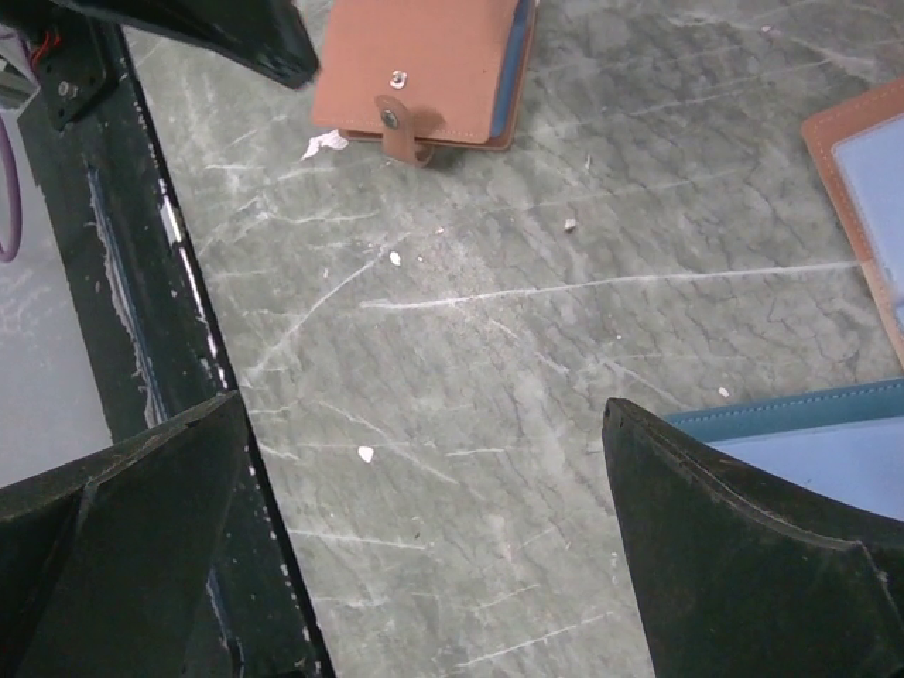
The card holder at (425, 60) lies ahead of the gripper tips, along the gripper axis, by 207 mm.
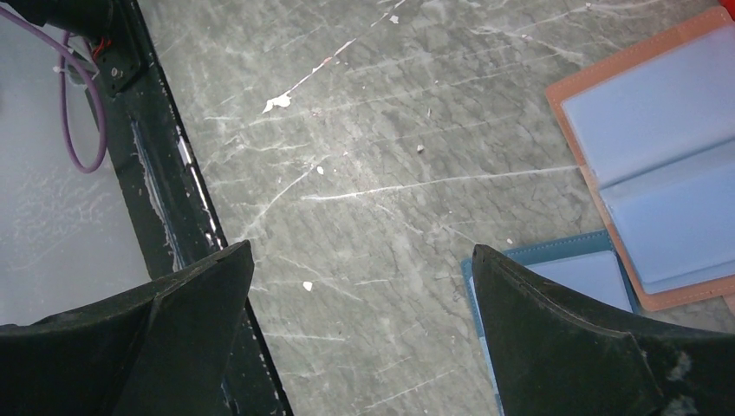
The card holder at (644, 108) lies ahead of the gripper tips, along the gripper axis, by 109 mm.
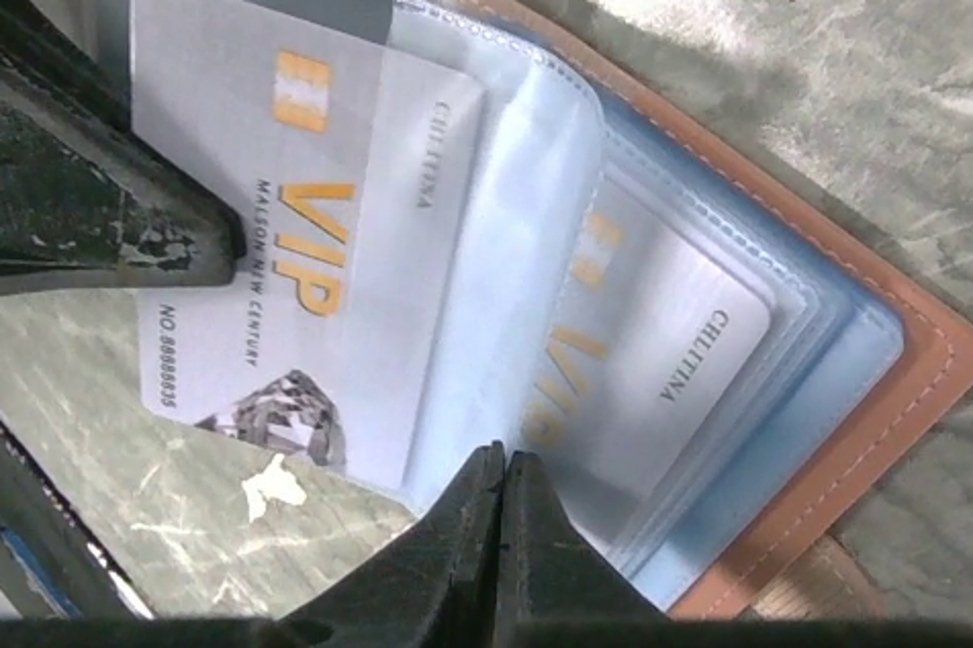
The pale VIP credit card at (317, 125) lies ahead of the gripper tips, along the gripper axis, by 31 mm.
